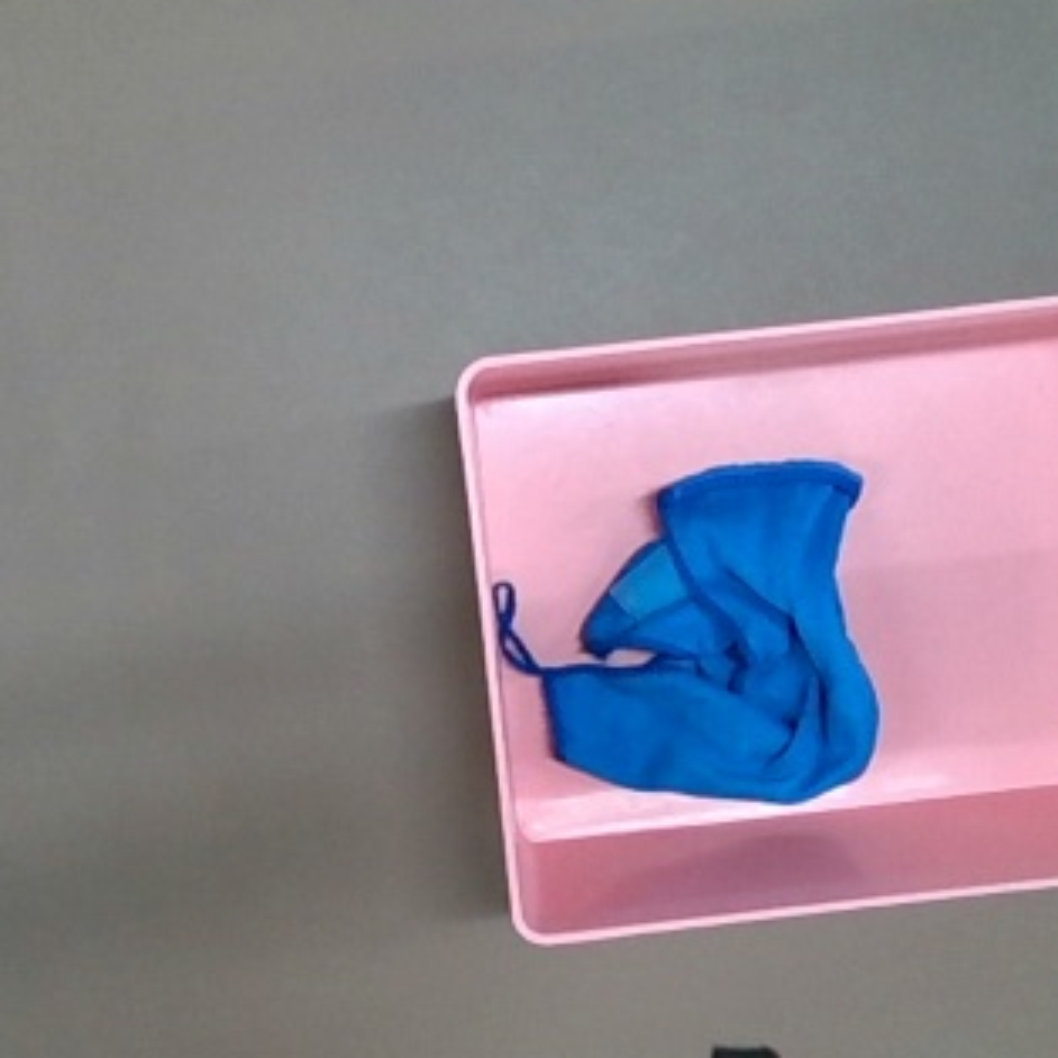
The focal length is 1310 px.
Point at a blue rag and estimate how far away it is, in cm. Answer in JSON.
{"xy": [729, 651], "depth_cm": 61.0}
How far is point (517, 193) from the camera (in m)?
0.599
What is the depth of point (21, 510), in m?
0.620
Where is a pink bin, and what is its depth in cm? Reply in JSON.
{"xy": [857, 891], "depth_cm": 55.3}
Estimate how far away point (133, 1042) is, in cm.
65.6
